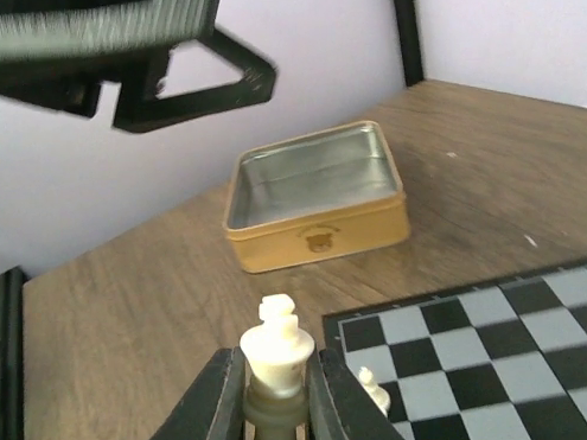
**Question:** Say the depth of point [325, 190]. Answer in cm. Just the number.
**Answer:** 59.6

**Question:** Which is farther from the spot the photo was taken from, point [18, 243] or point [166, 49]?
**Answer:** point [18, 243]

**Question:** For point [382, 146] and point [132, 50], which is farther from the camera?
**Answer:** point [382, 146]

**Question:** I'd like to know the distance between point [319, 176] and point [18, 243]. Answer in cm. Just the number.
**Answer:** 43.4

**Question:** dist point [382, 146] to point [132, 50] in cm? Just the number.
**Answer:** 46.0

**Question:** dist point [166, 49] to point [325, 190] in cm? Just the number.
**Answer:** 48.4

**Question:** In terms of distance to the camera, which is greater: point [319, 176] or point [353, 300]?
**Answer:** point [319, 176]

